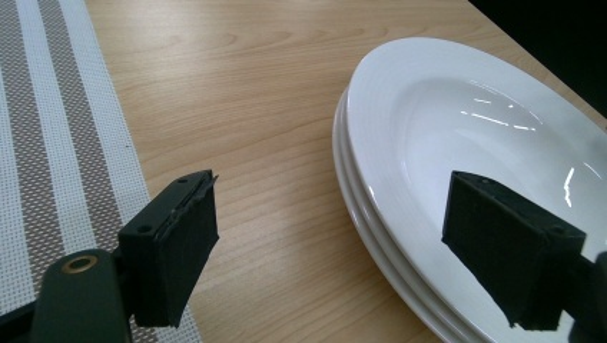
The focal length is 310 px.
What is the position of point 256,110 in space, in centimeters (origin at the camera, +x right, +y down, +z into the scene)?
(-3.1, -4.0, 20.5)

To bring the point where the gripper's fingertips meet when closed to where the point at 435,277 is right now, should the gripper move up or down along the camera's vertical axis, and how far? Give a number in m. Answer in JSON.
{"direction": "down", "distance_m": 0.032}

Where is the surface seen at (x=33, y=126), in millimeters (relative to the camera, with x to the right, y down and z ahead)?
(-134, -23, 153)

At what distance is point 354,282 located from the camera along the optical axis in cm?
15.9

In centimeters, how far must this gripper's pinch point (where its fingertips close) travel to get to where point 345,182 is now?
3.3

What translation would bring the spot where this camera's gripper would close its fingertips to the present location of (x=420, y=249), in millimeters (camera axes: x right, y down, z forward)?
(36, 23, 8)

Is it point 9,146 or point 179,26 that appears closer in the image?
point 9,146

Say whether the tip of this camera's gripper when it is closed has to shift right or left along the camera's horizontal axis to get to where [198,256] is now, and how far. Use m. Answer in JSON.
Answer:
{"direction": "left", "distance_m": 0.037}

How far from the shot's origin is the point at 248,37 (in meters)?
0.246

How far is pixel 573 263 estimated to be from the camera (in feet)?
0.211

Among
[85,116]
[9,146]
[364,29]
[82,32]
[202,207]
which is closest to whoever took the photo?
[202,207]

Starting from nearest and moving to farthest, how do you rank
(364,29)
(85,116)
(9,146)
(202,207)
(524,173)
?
(202,207), (9,146), (85,116), (524,173), (364,29)

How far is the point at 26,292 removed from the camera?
11.6 cm

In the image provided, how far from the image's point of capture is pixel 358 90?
0.525 feet

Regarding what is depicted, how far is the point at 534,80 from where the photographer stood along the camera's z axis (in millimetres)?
231

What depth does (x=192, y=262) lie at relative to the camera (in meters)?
0.079

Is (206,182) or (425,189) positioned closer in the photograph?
(206,182)

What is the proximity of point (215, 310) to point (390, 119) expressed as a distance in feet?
0.412

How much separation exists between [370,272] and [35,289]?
0.478 feet

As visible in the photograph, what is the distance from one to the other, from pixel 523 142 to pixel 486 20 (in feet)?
0.977

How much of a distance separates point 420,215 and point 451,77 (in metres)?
0.123

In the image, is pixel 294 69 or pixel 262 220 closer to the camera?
pixel 262 220

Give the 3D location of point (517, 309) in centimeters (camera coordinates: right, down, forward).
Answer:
(4.9, 3.2, 7.0)

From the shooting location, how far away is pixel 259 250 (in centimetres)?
15.4

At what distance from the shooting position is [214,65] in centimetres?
21.7

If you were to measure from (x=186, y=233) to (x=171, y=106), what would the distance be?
13.4cm
